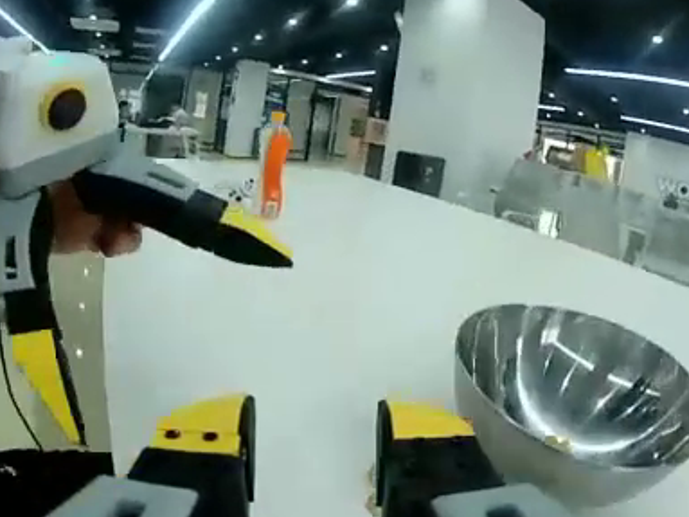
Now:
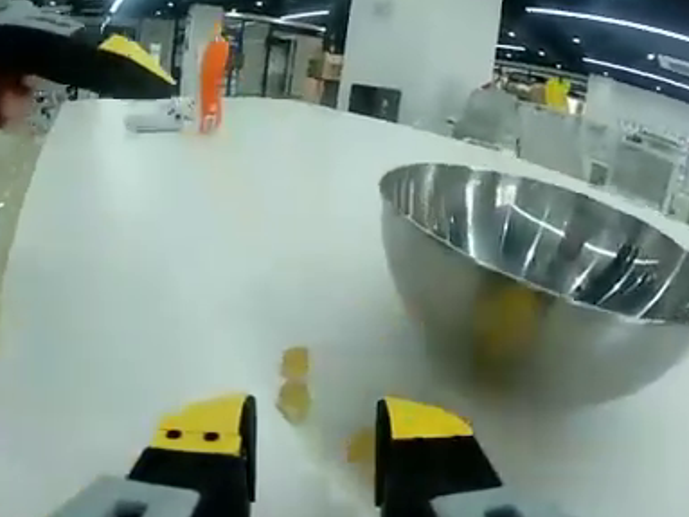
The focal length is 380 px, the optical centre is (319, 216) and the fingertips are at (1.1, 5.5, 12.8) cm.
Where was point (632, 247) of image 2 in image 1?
[645, 380]
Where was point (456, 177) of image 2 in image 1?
[513, 313]
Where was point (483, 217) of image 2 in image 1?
[530, 352]
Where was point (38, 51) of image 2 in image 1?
[152, 209]
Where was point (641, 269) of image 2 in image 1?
[650, 399]
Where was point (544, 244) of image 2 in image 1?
[576, 375]
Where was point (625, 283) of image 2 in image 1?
[636, 409]
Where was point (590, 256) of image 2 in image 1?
[612, 385]
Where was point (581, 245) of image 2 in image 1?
[606, 376]
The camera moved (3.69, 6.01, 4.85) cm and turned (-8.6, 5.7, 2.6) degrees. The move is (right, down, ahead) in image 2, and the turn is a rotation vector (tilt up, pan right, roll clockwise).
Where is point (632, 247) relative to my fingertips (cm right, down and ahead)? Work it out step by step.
Same point in image 1: (645, 380)
Lens distortion: too large to triangulate
Depth by eye ≈ 17.3 cm
Right of the camera ≈ 19.1 cm
Down from the camera ≈ 1.9 cm
Offset = (right, down, depth) - fingertips = (19.1, 1.9, 17.3) - (1.1, 5.5, 12.8) = (18.0, -3.6, 4.5) cm
Would the fingertips close on that exact spot? no
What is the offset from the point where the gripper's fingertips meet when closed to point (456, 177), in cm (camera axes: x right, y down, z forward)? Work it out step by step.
Same point in image 1: (513, 313)
Lens distortion: too large to triangulate
Depth by eye ≈ 24.4 cm
Right of the camera ≈ 9.2 cm
Down from the camera ≈ -2.7 cm
Offset = (right, down, depth) - fingertips = (9.2, -2.7, 24.4) - (1.1, 5.5, 12.8) = (8.1, -8.2, 11.6) cm
Would the fingertips close on that exact spot? no
